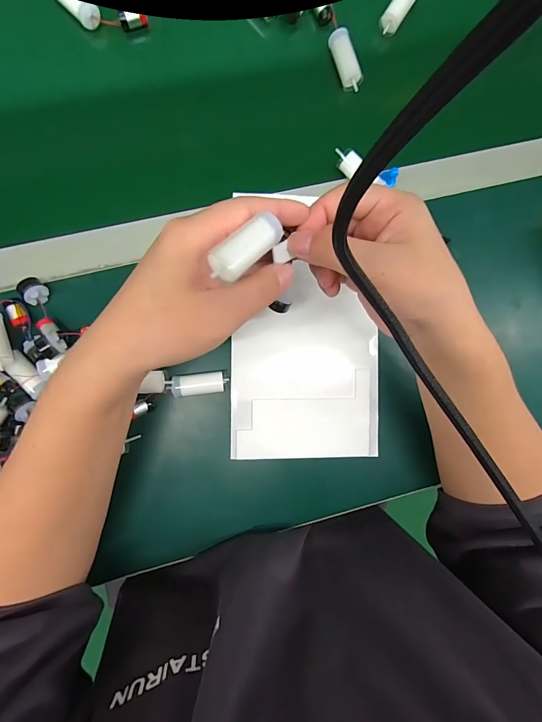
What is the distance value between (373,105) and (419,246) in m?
0.302

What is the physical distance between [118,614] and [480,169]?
577 millimetres

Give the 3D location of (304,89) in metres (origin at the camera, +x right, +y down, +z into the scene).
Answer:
(0.040, -0.326, 0.413)

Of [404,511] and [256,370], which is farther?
[404,511]

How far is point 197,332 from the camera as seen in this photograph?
0.654 feet

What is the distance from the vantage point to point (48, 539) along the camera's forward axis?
9.00 inches

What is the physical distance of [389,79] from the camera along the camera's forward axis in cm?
39.4

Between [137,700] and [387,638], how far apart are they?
0.160m

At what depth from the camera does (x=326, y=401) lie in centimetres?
35.4

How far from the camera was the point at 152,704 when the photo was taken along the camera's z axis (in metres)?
0.201

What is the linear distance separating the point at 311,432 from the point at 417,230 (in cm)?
21.5

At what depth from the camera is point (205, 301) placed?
0.650ft

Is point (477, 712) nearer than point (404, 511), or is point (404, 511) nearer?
point (477, 712)

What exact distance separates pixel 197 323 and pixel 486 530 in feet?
0.965

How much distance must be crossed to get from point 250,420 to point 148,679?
0.197 meters

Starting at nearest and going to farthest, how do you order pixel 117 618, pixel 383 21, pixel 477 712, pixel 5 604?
1. pixel 477 712
2. pixel 5 604
3. pixel 117 618
4. pixel 383 21

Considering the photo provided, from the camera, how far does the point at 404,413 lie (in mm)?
346

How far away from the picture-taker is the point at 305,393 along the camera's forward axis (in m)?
0.352

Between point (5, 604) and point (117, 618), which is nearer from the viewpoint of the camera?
point (5, 604)

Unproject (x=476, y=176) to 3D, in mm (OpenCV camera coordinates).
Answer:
(224, -201, 375)

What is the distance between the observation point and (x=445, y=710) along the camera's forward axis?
18.2 centimetres

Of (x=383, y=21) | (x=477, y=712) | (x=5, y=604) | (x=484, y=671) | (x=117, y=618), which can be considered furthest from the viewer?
(x=383, y=21)

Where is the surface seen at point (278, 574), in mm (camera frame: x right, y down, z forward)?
(6, 171, 276)
